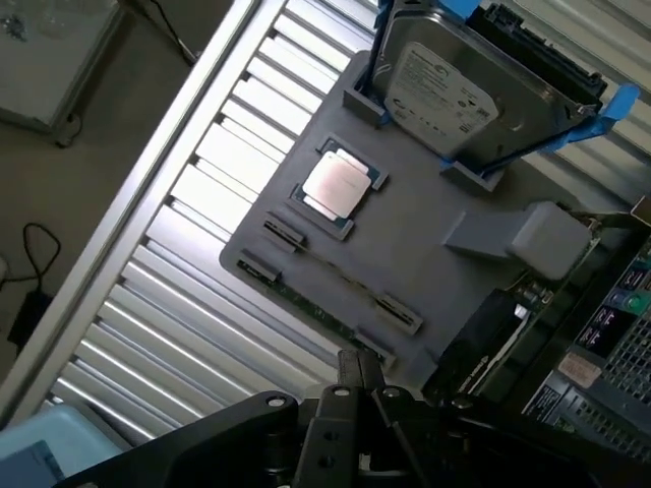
> how wide would u say the square silver processor chip at (x=338, y=182) is
No need to be exact.
4 centimetres.
> Camera-to-square silver processor chip at (x=338, y=182) range? No need to be exact.
30 centimetres.
